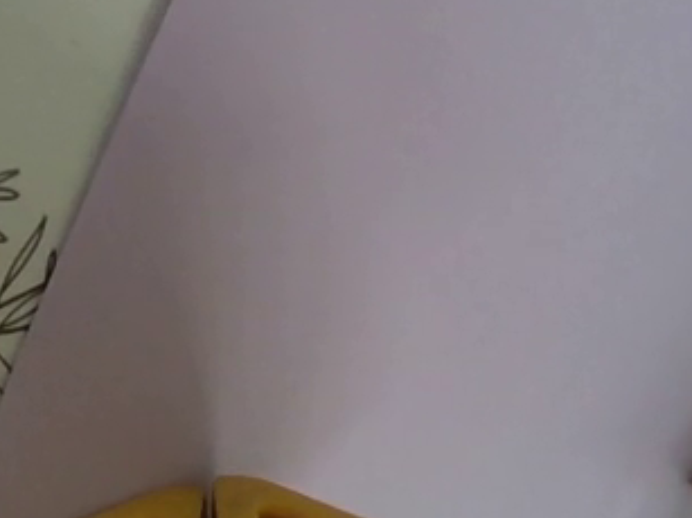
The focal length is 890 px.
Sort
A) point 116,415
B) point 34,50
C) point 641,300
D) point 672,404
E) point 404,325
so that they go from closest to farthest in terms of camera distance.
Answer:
point 34,50 → point 116,415 → point 404,325 → point 641,300 → point 672,404

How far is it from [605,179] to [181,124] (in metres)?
0.070

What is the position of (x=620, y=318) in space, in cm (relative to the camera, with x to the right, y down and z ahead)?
(4.1, 0.9, 14.5)

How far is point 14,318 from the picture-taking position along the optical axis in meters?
0.067

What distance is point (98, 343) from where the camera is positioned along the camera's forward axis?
0.074 meters

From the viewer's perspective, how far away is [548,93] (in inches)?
4.14

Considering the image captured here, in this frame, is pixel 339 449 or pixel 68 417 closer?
pixel 68 417

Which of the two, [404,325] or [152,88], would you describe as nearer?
[152,88]

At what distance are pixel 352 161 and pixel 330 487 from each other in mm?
43

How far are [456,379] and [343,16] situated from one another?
0.186ft

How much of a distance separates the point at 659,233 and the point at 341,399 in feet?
0.206

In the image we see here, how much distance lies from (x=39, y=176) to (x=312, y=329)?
3.8cm

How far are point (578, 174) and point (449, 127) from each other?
29 mm

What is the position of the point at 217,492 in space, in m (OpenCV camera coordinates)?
(-0.013, 0.023, 0.087)

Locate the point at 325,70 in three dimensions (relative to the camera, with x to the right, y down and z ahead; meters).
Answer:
(-0.002, -0.017, 0.079)

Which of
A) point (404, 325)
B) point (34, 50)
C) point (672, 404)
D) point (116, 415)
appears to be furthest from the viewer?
point (672, 404)

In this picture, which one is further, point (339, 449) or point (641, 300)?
point (641, 300)

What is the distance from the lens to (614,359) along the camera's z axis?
0.150 meters

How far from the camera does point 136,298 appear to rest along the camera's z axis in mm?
75

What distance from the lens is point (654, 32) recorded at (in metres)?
0.115

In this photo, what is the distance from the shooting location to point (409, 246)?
9.9 cm

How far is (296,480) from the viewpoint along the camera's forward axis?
0.341 ft

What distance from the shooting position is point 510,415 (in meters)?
0.134
